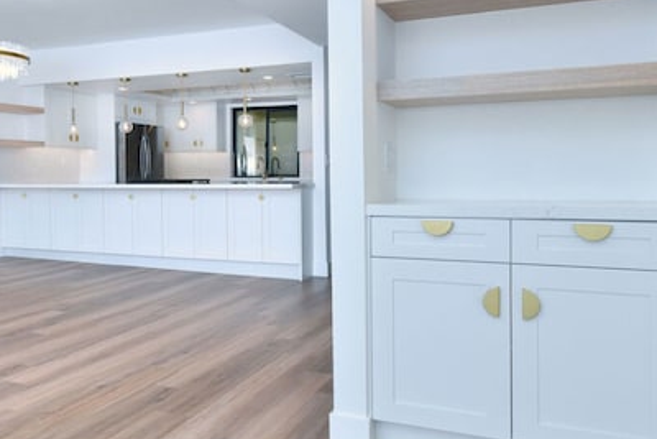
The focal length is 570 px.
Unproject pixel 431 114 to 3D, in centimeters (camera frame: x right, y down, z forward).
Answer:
(43, -45, 245)

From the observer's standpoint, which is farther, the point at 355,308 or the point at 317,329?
the point at 317,329

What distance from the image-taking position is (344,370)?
214 centimetres

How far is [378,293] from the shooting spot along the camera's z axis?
210 centimetres

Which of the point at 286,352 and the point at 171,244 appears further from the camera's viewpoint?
the point at 171,244

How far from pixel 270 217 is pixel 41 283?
2244 millimetres

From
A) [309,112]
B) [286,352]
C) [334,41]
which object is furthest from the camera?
[309,112]

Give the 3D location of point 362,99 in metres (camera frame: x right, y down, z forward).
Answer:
(0.12, -0.43, 2.04)

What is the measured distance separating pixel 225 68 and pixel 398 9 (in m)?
4.00

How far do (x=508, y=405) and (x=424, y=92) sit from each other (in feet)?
3.68

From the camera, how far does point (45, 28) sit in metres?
5.76

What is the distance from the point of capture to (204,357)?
3.11 m

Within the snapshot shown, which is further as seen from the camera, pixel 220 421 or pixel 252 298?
pixel 252 298

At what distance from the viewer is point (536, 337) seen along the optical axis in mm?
1941

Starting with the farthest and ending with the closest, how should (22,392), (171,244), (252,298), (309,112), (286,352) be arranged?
1. (309,112)
2. (171,244)
3. (252,298)
4. (286,352)
5. (22,392)

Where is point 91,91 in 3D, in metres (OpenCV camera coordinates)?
(-3.17, -1.71, 7.39)

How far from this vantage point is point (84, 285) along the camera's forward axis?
5.19 m

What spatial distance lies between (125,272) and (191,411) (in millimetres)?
3877

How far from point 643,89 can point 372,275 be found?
1.15 metres

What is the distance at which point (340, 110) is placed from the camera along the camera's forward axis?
2.08 m

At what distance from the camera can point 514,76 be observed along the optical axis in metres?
2.02

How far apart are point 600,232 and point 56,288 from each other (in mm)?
4614

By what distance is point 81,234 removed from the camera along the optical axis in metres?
6.52
